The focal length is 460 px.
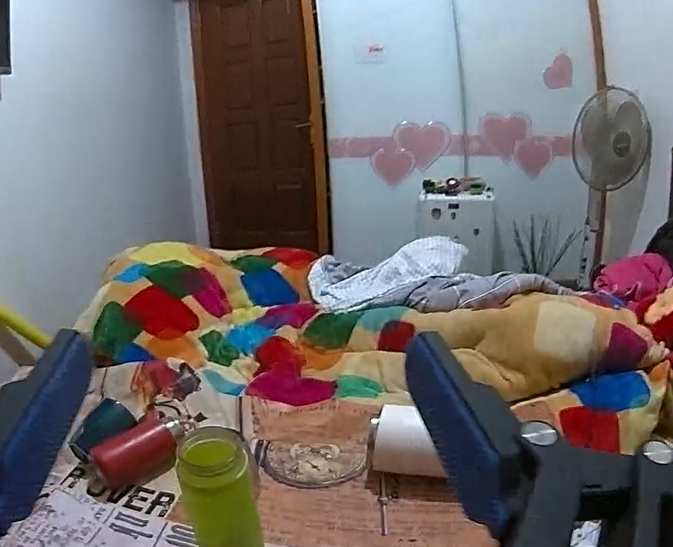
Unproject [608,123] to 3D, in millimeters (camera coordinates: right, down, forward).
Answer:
(1143, -549, 1594)

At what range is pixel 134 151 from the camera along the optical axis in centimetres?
232.9

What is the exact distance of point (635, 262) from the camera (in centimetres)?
133.3

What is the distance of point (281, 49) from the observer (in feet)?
8.978

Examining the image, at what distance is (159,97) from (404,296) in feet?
7.317

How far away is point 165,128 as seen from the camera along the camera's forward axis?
2672 millimetres

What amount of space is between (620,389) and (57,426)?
888 mm

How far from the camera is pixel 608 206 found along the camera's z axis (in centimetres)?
213.6

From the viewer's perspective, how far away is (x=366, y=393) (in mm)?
853

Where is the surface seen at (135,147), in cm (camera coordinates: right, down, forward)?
(-110.7, -69.7, 234.6)

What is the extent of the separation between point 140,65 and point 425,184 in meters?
1.735

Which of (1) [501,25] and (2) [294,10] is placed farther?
(2) [294,10]

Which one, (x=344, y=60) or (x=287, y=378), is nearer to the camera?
(x=287, y=378)

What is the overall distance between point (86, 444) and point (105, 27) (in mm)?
2218

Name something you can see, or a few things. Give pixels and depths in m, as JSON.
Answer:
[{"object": "dark teal cup", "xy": [104, 421], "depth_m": 0.540}]

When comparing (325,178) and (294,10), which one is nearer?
(325,178)

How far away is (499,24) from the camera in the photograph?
1.986 m

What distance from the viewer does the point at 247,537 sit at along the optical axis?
0.371 meters
